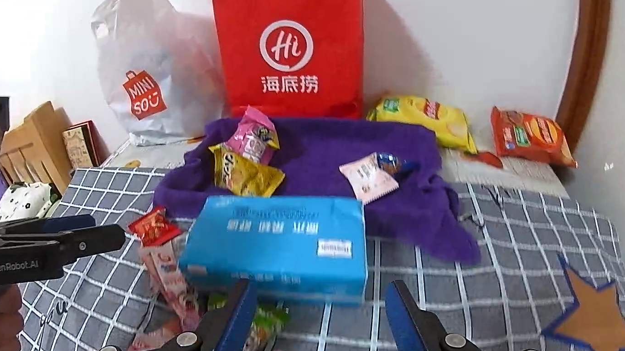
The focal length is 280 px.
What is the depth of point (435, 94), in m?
0.48
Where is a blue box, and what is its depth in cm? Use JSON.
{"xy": [277, 247], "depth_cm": 21.6}
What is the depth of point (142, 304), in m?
0.23
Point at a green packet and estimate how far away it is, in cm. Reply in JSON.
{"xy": [266, 324], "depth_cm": 21.0}
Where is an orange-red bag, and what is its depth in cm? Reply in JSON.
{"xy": [530, 136], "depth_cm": 40.4}
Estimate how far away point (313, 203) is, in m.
0.25
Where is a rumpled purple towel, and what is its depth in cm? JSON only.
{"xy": [315, 158], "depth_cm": 40.0}
